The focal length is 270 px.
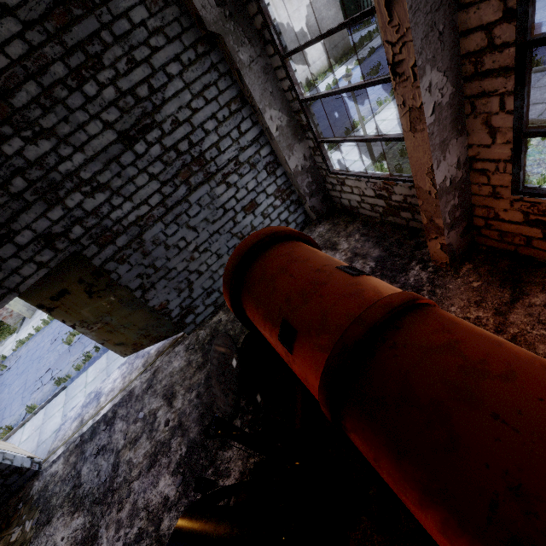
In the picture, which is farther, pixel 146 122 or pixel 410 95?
pixel 146 122

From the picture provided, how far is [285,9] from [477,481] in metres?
30.6

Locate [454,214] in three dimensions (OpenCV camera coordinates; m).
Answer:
(3.23, -1.04, 4.87)

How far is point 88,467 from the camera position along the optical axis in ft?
23.2

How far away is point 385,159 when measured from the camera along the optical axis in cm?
1045

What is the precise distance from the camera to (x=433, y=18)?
10.4ft

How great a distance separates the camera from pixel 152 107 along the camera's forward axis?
6.02m

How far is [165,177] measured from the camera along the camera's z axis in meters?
6.64

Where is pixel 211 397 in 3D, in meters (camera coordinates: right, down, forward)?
(-1.48, 3.00, 6.54)

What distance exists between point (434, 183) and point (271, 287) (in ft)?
10.2

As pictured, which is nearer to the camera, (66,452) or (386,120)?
(66,452)

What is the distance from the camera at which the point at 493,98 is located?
12.0ft

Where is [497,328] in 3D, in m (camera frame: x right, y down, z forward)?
(3.68, 0.90, 4.47)

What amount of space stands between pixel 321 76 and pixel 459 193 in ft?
85.3

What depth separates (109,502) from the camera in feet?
20.2

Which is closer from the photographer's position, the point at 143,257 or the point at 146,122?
the point at 146,122

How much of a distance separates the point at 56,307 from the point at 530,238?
36.6 feet

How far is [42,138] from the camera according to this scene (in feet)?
17.6

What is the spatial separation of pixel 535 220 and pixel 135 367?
35.5ft

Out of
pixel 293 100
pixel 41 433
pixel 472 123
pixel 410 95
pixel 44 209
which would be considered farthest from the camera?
pixel 41 433

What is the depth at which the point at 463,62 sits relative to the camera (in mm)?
3621

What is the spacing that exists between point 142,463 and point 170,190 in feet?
21.1

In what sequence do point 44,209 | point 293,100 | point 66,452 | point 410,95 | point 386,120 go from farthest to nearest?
point 386,120 > point 66,452 > point 293,100 > point 44,209 > point 410,95
